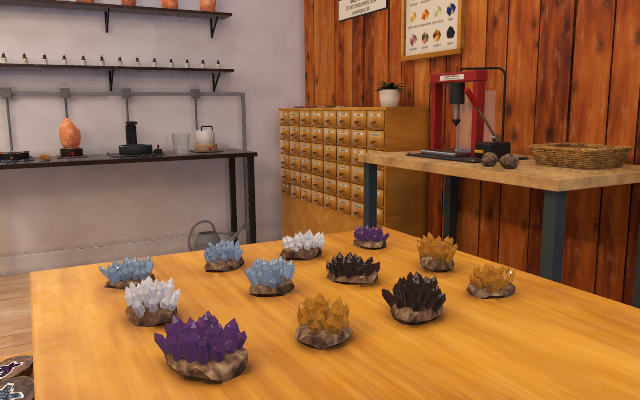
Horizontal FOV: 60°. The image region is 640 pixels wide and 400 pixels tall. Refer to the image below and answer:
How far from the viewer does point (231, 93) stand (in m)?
4.322

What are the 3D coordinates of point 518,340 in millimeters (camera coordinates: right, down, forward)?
(265, 188, 742)

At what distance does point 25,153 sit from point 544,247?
10.135 ft

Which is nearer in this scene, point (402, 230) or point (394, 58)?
point (402, 230)

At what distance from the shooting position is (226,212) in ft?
14.649

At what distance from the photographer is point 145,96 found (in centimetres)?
404.9

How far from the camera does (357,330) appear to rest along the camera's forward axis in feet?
2.559

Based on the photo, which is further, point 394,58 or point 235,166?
point 235,166

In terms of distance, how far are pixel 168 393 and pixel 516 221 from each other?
2.400 metres

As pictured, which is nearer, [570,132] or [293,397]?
[293,397]

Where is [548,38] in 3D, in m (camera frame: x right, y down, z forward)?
(1.016, -0.718, 2.469)

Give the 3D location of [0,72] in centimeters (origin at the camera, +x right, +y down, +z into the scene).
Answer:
(-207.5, -82.8, 360.7)

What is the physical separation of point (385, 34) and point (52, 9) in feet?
7.262

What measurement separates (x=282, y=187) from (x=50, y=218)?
66.64 inches

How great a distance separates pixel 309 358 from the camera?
0.694 meters

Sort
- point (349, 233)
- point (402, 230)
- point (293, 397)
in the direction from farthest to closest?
point (402, 230), point (349, 233), point (293, 397)

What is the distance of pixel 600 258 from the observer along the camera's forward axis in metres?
2.338

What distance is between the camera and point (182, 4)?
13.385ft

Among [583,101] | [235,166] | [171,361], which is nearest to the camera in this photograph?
[171,361]

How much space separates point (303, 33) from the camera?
14.958ft

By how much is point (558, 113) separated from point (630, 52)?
38.9cm

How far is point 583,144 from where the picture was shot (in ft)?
7.322

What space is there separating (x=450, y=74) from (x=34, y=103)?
278.1cm
